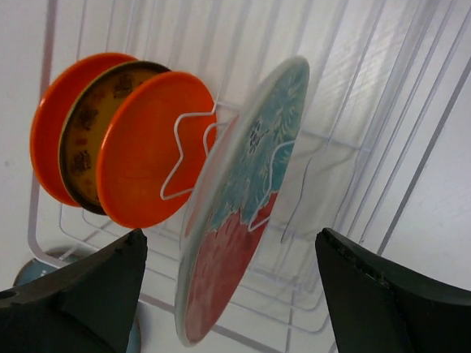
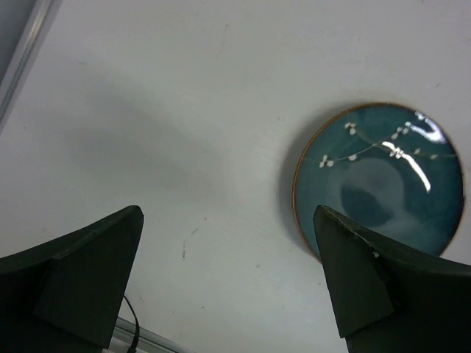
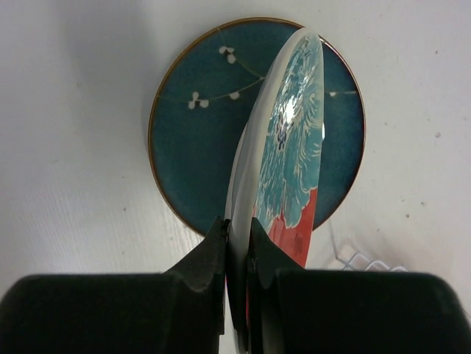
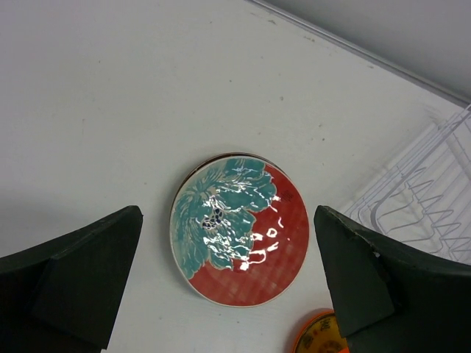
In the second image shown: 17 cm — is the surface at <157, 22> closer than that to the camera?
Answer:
no
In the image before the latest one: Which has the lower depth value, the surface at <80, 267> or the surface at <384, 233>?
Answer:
Weighing the surface at <80, 267> against the surface at <384, 233> for camera distance, the nearer is the surface at <80, 267>.
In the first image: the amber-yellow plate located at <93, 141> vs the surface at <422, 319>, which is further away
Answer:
Comparing the surface at <422, 319> and the amber-yellow plate located at <93, 141>, the more distant object is the amber-yellow plate located at <93, 141>.
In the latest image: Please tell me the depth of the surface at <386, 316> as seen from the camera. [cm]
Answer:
The surface at <386, 316> sits 7.9 cm from the camera.
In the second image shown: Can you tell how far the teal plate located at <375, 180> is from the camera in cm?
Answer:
The teal plate located at <375, 180> is at a depth of 34.0 cm.
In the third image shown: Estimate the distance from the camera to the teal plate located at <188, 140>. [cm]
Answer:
Seen from the camera, the teal plate located at <188, 140> lies at a depth of 25.2 cm.
